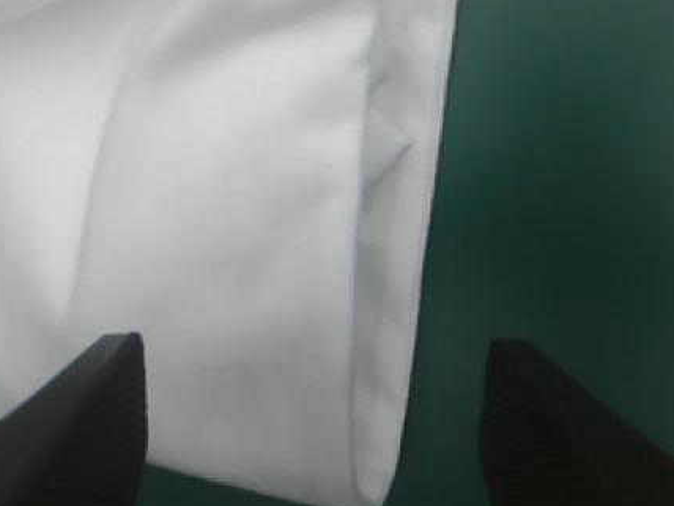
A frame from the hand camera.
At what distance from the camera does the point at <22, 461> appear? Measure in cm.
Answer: 8.3 cm.
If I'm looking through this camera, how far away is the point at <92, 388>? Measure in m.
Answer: 0.099 m.
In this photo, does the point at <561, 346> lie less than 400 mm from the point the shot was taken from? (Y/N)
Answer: Y.
